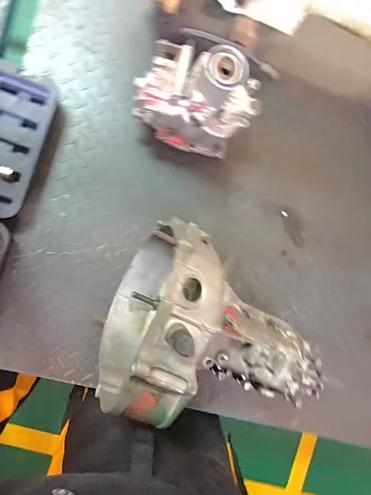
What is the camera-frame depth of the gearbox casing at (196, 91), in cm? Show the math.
Edges: (135, 102), (260, 102)
Real span across the view ≈ 23.0 cm
Span in pixels = 260 − 135 = 125 px
Focal length ≈ 290 px
Distance = focal length × real span ÷ span in pixels = 290 × 23.0 ÷ 125 = 53.4 cm
